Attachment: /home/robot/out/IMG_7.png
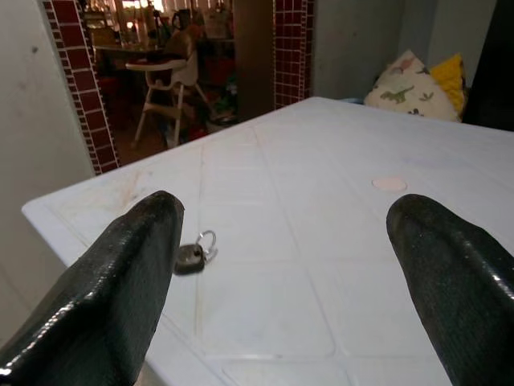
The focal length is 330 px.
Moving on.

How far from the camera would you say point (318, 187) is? 48.2 centimeters
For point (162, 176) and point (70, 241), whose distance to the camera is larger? point (162, 176)
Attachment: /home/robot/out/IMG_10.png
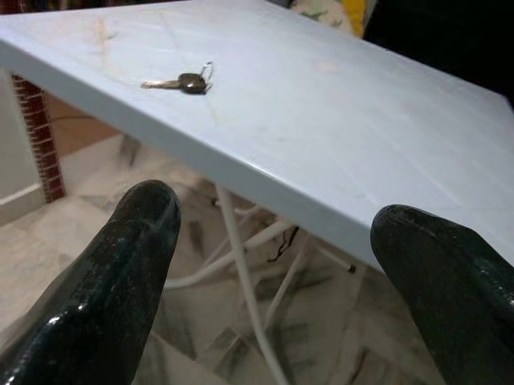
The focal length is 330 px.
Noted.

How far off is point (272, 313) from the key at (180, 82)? 73.8 centimeters
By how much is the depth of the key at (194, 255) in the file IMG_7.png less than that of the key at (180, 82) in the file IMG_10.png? 6.0 centimeters
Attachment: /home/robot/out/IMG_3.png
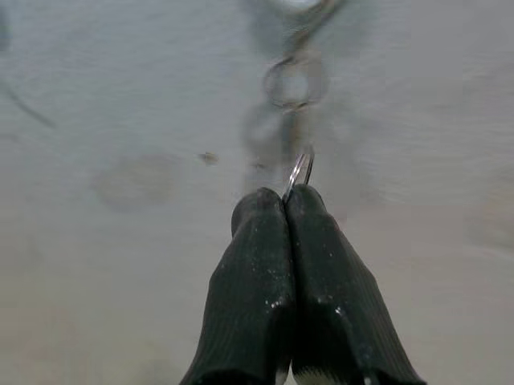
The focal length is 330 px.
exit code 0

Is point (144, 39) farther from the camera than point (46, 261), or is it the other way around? point (46, 261)
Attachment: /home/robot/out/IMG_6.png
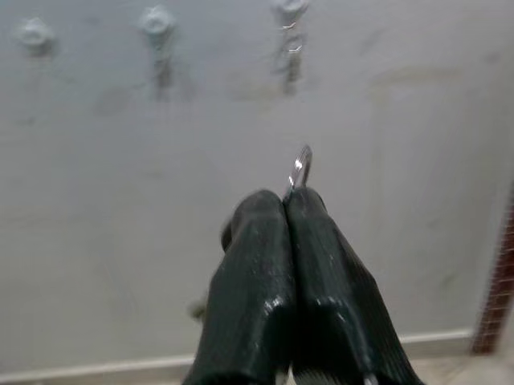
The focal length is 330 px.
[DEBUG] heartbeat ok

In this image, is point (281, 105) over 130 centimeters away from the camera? no
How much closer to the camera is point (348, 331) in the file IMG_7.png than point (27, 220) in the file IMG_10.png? 77.0 centimeters
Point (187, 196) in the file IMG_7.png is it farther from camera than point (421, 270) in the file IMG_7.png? yes
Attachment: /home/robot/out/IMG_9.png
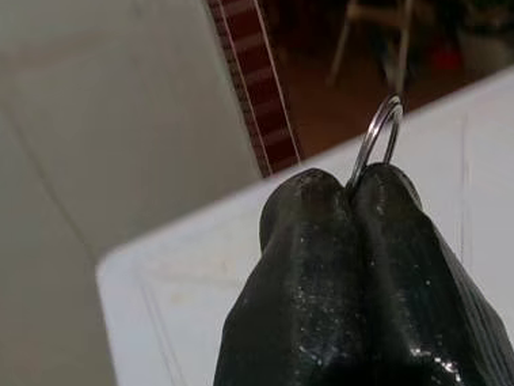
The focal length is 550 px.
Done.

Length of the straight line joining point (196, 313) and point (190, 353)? 3.4 centimeters
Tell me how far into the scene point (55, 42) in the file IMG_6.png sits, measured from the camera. 57.6 centimeters
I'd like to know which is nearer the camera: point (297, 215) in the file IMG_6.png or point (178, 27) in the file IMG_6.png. point (297, 215) in the file IMG_6.png
